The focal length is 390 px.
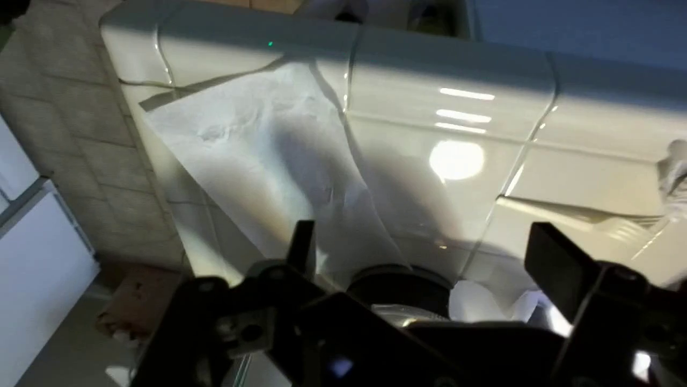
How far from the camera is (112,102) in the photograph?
1625 mm

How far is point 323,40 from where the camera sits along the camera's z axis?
309 millimetres

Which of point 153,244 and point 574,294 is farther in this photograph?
point 153,244

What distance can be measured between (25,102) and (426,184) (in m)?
2.004

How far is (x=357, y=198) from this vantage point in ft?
1.318

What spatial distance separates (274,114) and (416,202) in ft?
0.544

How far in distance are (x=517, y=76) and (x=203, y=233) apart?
386mm

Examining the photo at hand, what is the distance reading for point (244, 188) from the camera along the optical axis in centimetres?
41.0

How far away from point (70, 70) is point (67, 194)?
85.8cm

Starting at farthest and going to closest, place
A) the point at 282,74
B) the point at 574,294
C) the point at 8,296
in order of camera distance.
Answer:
the point at 8,296 > the point at 282,74 > the point at 574,294

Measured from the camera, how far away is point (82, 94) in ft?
5.319

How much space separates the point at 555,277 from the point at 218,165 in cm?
32.9

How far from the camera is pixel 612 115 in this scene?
0.291 meters

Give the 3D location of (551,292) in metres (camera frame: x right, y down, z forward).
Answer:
(0.074, 0.035, 0.142)

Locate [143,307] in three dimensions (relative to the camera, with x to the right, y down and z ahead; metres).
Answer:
(-1.143, 0.636, 2.223)

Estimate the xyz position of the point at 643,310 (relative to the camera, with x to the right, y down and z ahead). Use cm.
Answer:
(7.1, 2.7, 9.4)

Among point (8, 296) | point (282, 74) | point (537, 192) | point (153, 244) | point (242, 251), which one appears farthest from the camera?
point (153, 244)

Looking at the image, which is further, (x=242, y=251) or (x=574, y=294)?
(x=242, y=251)

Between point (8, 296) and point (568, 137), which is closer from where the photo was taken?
point (568, 137)

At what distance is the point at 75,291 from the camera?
2289 millimetres

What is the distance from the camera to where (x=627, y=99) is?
28.8 centimetres

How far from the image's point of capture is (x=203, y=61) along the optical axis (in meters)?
0.316

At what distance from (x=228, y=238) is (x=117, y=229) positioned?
7.027 feet
